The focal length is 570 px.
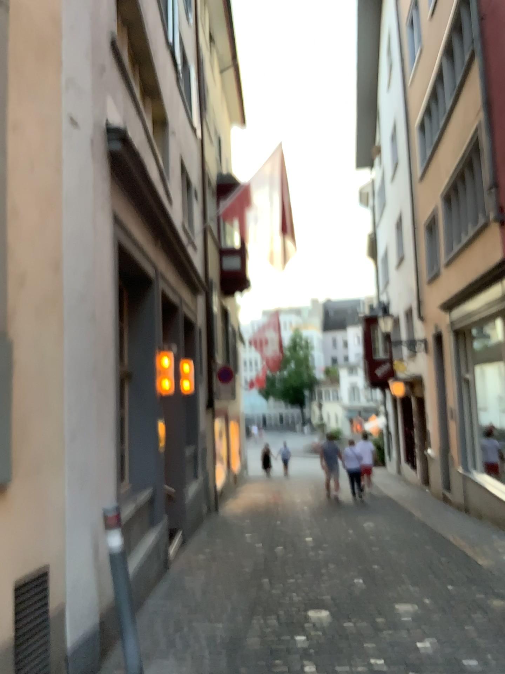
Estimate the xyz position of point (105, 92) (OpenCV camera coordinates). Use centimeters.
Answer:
(-113, -183, 438)

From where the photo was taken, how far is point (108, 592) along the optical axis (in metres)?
3.59

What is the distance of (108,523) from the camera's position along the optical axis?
3.57 m

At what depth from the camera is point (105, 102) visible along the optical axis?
4379 mm

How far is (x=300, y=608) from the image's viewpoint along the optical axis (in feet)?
14.3

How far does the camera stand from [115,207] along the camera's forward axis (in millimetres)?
4781

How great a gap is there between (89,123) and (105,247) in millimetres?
896

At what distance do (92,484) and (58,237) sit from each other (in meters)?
1.62

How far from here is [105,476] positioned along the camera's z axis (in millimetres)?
4094

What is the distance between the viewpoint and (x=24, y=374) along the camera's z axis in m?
2.91

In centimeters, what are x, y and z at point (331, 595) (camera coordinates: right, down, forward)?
(64, 213, 456)

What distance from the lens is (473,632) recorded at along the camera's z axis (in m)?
3.82

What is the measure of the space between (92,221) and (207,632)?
306cm

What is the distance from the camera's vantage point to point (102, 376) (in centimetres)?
417

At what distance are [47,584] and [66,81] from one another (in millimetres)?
2955

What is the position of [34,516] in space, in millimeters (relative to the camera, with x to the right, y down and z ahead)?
(-1146, 982, 2994)

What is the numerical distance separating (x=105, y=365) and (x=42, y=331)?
3.84 ft
